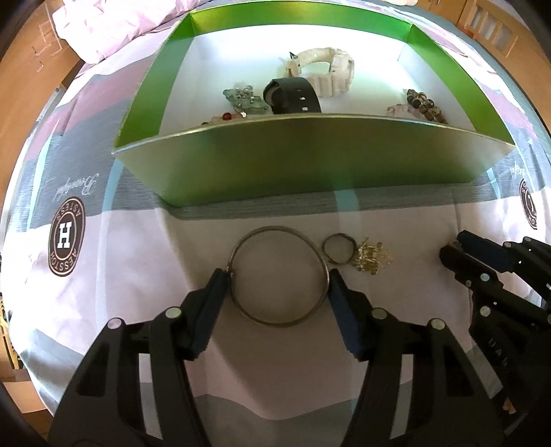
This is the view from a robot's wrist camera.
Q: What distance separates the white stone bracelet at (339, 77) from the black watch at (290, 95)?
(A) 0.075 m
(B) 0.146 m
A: A
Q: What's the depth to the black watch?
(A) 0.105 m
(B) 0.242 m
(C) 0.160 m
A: A
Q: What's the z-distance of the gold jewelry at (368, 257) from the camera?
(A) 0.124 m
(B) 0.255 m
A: A
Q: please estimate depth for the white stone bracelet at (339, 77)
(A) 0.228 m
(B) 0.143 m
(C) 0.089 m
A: B
